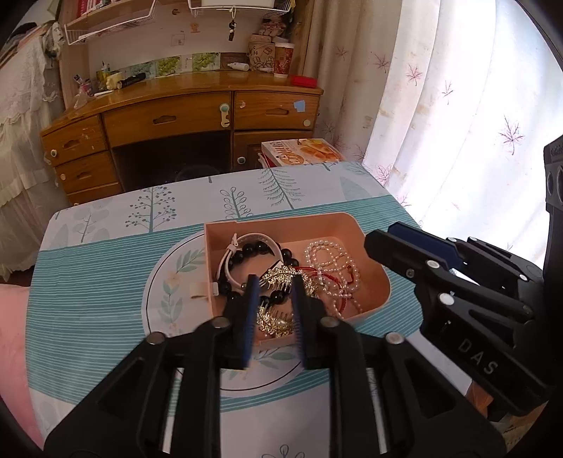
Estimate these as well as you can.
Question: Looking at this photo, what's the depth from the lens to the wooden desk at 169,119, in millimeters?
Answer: 632

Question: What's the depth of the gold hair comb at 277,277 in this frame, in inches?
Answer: 8.2

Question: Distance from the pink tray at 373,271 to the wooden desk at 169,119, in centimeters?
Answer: 75.8

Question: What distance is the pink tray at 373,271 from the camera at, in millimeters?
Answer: 216

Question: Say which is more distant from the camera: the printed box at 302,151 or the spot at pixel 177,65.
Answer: spot at pixel 177,65

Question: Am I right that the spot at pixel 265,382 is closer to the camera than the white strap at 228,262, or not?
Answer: yes

